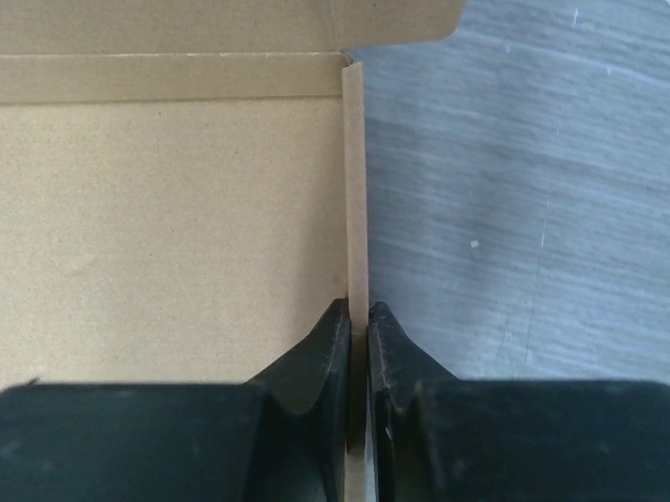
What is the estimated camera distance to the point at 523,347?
152 millimetres

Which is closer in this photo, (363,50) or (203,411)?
(203,411)

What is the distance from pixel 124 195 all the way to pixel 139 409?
13.7 centimetres

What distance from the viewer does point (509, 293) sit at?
15.1 cm

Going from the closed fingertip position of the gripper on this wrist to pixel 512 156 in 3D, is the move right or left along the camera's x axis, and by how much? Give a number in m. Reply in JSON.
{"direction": "right", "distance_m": 0.052}

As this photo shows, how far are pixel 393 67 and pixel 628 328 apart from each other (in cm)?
12.0

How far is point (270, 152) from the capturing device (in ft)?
0.495

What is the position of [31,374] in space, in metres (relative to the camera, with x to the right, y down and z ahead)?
(-0.104, 0.043, 0.162)

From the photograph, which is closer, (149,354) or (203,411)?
(203,411)

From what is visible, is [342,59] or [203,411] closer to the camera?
[203,411]

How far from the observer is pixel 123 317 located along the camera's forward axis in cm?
15.7

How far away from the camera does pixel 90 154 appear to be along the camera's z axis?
0.156 meters

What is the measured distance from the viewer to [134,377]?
0.519ft

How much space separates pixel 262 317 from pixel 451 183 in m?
0.078

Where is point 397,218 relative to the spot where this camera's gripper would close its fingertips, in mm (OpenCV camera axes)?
(14, -31, 3)

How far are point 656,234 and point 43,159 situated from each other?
0.208 m

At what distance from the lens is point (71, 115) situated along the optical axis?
0.156m

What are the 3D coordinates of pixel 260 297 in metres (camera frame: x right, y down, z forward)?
(-0.025, 0.016, 0.153)

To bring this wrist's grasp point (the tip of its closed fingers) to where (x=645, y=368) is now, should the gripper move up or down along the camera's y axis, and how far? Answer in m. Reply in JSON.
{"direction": "down", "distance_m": 0.021}

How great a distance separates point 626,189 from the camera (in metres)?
0.144

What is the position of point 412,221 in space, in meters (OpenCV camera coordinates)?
(0.027, -0.010, 0.152)

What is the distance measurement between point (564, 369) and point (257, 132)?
0.132 meters

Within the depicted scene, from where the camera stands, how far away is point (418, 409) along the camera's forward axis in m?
0.038

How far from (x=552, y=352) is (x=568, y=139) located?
7.3 centimetres

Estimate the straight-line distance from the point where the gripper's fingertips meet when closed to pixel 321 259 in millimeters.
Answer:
21
